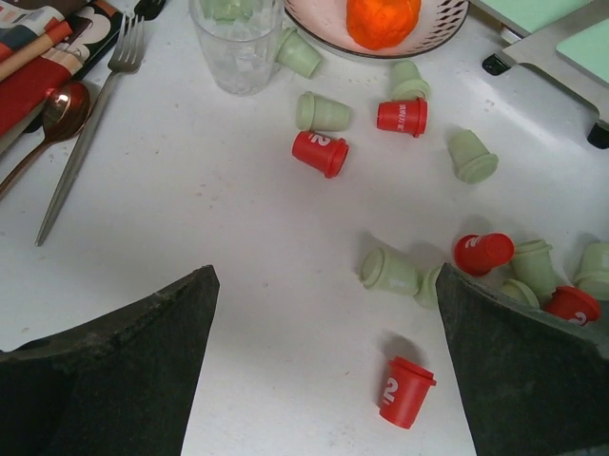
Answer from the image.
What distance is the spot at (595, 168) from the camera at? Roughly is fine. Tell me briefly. From where the picture was taken, the spot at (595, 168) is about 37 cm away.
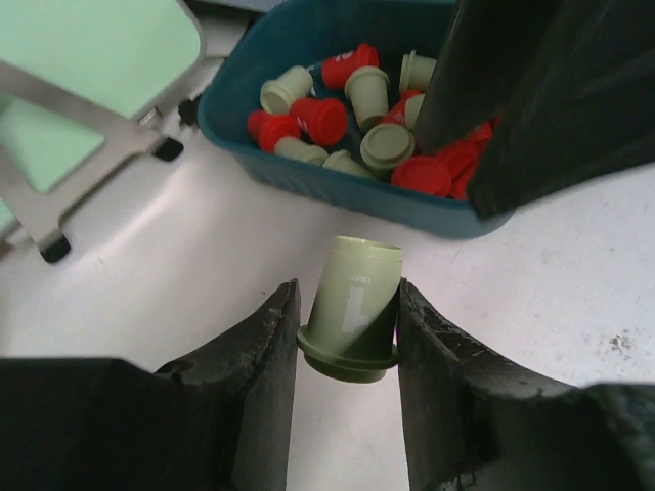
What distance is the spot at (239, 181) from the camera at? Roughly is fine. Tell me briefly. From where the picture was taken, the spot at (239, 181) is about 34 cm away.
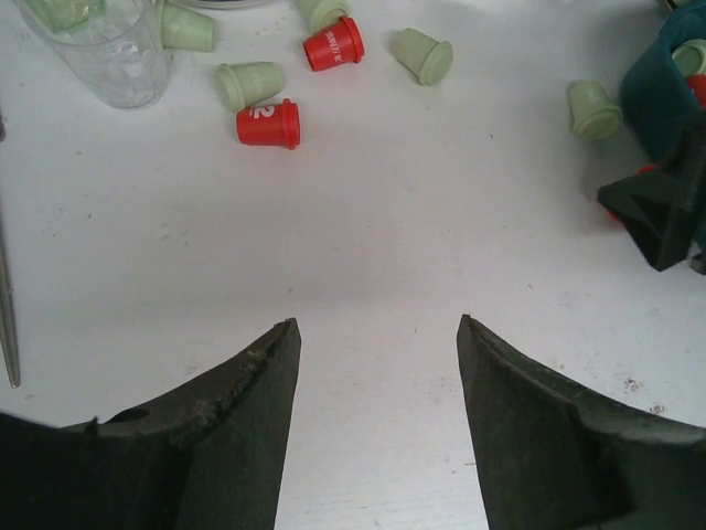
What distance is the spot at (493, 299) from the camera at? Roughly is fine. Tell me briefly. From where the picture was taken, the spot at (493, 299) is about 32 cm away.
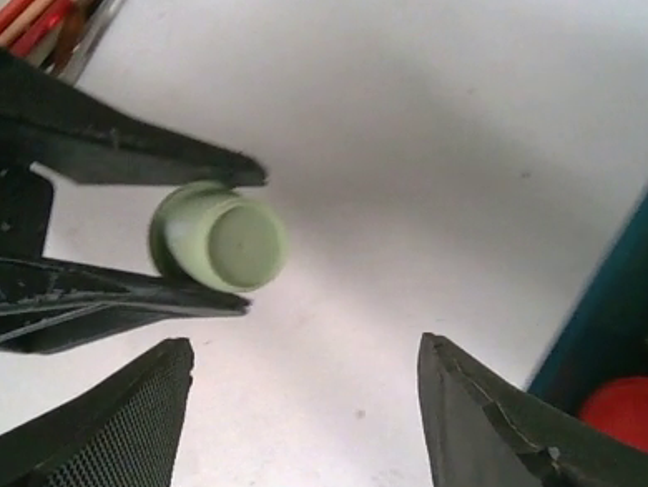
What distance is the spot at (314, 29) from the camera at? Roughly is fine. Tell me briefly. From where the picture was taken, the spot at (314, 29) is about 41 cm away.
